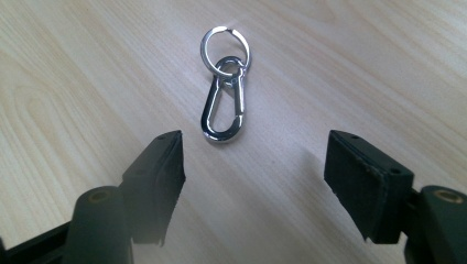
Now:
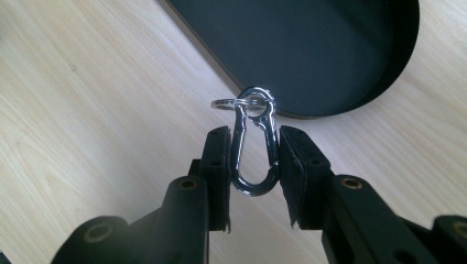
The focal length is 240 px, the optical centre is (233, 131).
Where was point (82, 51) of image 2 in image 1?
out of view
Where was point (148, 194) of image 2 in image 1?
[116, 64]
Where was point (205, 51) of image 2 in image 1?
out of view
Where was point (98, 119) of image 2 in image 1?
out of view
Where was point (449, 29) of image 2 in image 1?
out of view
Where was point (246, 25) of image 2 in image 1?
out of view
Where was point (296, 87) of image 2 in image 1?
out of view
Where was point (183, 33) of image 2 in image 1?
out of view
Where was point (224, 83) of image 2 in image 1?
out of view
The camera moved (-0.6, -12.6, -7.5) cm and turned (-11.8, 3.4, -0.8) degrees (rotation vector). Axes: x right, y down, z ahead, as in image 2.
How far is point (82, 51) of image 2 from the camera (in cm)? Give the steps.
In image 1: out of view, so can't triangulate
Estimated depth ~ 21.6 cm
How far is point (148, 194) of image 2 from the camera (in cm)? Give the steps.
In image 1: (116, 64)
Lens distortion: small
With the camera's turn undone = (116, 64) rotated by (11.8, -3.4, 0.8) degrees = (88, 1)
Disparity in y = 1 - 194 = -193 px
Pixels from centre = 1 - 131 = -130 px
Depth = (focal length * move down - pixels from centre * move ahead) / disparity = (240 * (-12.6) - (-130) * (-7.5)) / (-193) = (-3024 - 975) / (-193) = -3999 / (-193) = 20.7 cm
